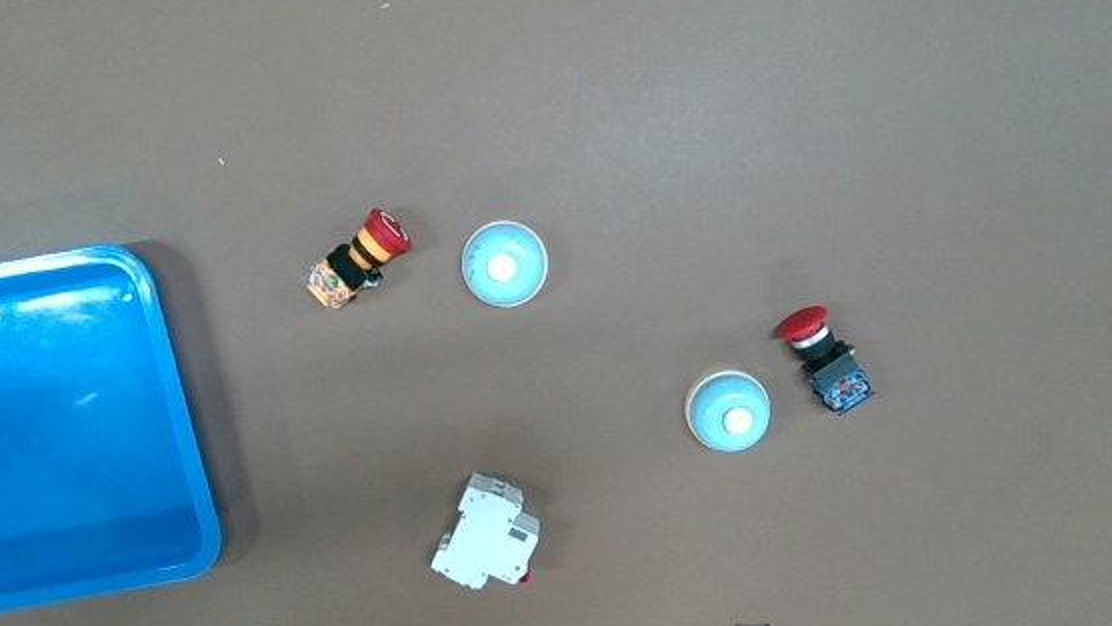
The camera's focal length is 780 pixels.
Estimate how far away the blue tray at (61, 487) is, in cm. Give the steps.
Physical size ≈ 26.4 cm
Opposite edges: (14, 262), (70, 599)
Size in pixels = √((70 - 14)² + (599 - 262)²) = 342 px
Distance from the camera = focal length × physical size / size in pixels = 780 × 26.4 / 342 = 60.2 cm
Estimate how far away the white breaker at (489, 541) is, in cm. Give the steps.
Physical size ≈ 8.5 cm
Opposite edges: (469, 587), (515, 488)
Size in pixels = √((515 - 469)² + (587 - 488)²) = 109 px
Distance from the camera = focal length × physical size / size in pixels = 780 × 8.5 / 109 = 60.8 cm
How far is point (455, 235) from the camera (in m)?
0.584
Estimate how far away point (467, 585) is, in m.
0.634
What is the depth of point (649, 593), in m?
0.636
